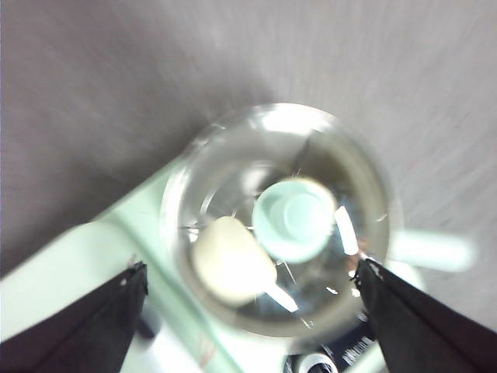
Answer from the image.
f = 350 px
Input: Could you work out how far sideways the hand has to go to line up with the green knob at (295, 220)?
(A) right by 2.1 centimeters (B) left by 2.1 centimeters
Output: (A) right by 2.1 centimeters
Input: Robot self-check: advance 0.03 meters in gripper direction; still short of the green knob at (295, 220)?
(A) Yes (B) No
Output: (A) Yes
